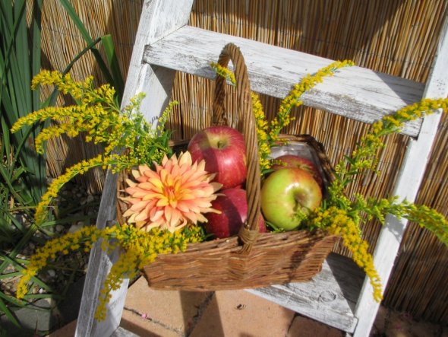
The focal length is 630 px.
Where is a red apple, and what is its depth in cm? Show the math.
Pixel: (221, 154)
Edge pixels: (202, 130), (243, 182)
Apparent size = sqrt((243 - 202)**2 + (182 - 130)**2) = 66 px
Actual size ~ 8.5 cm
Distance from the camera = focal length * actual size / apparent size = 630 * 8.5 / 66 = 81.1 cm
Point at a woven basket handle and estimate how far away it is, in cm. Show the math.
Pixel: (247, 133)
Edge pixels: (229, 43), (249, 250)
Apparent size = sqrt((249 - 229)**2 + (250 - 43)**2) = 208 px
Actual size ~ 22.8 cm
Distance from the camera = focal length * actual size / apparent size = 630 * 22.8 / 208 = 69.1 cm
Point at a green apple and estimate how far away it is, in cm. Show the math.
Pixel: (289, 197)
Edge pixels: (269, 221), (309, 173)
Apparent size = sqrt((309 - 269)**2 + (221 - 173)**2) = 62 px
Actual size ~ 7.8 cm
Distance from the camera = focal length * actual size / apparent size = 630 * 7.8 / 62 = 79.3 cm
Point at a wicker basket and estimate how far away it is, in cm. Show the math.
Pixel: (249, 244)
Edge pixels: (238, 48), (238, 287)
Apparent size = 287 - 48 = 239 px
Actual size ~ 28.3 cm
Distance from the camera = focal length * actual size / apparent size = 630 * 28.3 / 239 = 74.6 cm
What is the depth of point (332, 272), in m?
0.878
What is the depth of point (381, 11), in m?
0.925
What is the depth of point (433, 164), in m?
1.043
